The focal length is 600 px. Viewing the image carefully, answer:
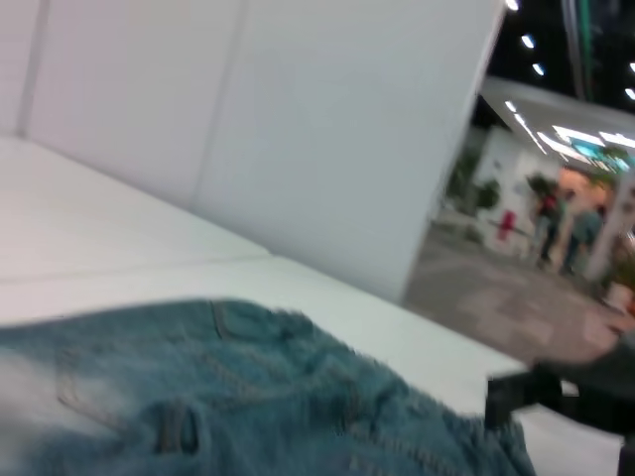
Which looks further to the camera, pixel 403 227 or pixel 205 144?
pixel 205 144

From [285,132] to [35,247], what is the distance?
456 millimetres

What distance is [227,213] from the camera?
101.2cm

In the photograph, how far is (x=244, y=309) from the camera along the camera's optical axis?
547 mm

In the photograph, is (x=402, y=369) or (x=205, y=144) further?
(x=205, y=144)

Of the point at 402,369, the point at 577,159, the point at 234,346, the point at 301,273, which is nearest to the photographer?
the point at 234,346

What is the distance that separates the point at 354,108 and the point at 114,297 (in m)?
0.504

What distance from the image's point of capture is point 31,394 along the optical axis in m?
0.354

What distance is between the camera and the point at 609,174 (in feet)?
15.354

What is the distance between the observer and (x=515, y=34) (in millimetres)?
4866

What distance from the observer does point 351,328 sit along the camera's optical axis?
0.692 meters

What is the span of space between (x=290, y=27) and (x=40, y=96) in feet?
1.696

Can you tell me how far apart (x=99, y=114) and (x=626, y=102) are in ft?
14.964

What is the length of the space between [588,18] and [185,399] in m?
4.723

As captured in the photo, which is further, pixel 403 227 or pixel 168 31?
pixel 168 31

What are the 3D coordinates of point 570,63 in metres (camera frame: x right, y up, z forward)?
(2.017, 1.391, 4.759)

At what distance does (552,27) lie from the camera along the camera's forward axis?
4.675 m

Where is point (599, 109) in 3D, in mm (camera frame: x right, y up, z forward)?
(2229, 1024, 4716)

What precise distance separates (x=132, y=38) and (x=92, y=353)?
2.581 feet

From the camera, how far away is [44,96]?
3.741 feet

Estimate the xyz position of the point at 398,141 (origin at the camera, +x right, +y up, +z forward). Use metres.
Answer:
(0.129, 0.149, 0.893)

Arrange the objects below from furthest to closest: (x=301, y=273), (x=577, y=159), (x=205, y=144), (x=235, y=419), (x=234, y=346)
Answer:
1. (x=577, y=159)
2. (x=205, y=144)
3. (x=301, y=273)
4. (x=234, y=346)
5. (x=235, y=419)

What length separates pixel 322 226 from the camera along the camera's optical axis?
94.6 cm
